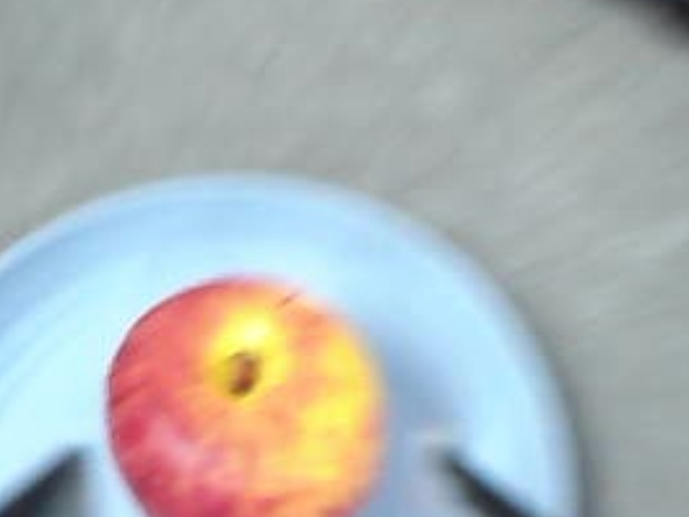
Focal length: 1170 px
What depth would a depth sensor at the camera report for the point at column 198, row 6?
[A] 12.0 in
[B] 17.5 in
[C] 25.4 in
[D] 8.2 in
B
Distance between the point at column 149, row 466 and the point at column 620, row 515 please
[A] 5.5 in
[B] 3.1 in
A
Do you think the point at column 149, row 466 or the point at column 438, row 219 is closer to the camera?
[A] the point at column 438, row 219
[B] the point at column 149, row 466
B
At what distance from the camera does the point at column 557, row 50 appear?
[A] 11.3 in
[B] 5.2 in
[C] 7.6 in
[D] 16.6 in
D
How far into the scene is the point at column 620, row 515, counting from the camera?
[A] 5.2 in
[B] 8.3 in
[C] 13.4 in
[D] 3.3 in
C
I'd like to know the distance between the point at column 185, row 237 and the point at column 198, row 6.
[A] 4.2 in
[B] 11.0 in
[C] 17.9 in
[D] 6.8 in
A
